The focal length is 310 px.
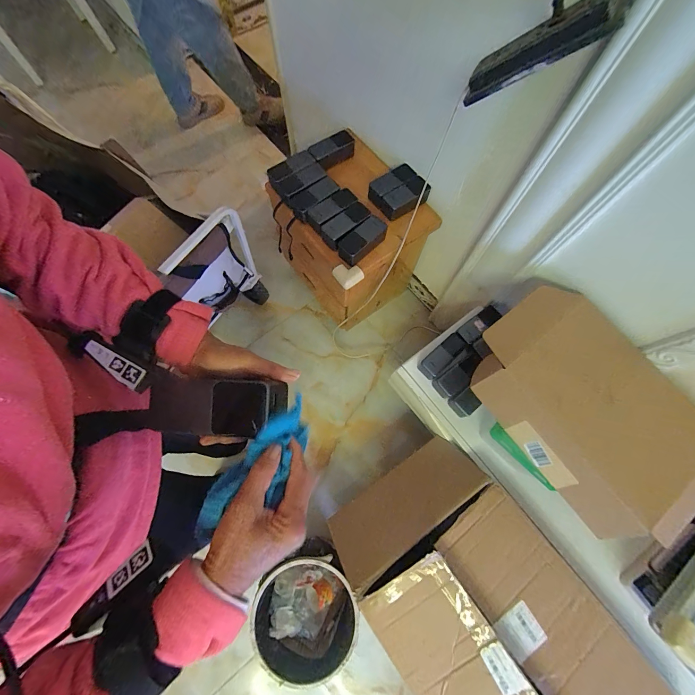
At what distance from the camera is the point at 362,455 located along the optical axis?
1.07 meters

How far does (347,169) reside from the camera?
2.853 ft

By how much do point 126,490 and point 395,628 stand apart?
1.940 ft

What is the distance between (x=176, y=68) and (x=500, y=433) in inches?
69.58

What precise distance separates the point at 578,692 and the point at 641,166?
92.4 centimetres

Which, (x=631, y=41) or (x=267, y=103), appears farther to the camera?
(x=267, y=103)

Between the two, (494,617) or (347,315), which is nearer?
(494,617)

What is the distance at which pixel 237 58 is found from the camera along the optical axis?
4.445 ft

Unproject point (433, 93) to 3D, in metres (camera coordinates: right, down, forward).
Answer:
(0.195, -0.573, 0.703)

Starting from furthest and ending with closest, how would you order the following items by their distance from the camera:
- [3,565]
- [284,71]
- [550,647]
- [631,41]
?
[284,71] > [550,647] > [631,41] > [3,565]

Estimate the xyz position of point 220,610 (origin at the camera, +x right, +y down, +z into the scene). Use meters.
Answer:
(-0.092, 0.190, 0.225)

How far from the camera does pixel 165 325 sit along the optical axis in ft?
1.04

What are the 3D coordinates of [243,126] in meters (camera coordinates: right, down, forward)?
(-0.527, -1.116, 1.571)

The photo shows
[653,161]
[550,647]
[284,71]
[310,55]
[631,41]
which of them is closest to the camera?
[631,41]

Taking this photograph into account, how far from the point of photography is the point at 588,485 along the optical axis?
575 mm

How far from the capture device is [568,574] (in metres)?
0.66

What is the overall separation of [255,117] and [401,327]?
1.25 metres

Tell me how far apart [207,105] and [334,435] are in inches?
67.76

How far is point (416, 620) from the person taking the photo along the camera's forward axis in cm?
61.0

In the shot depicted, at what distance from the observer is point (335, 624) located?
811 millimetres

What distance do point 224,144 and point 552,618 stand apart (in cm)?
203.5

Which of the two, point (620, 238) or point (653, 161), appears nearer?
point (653, 161)

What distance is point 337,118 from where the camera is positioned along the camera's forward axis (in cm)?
103.0
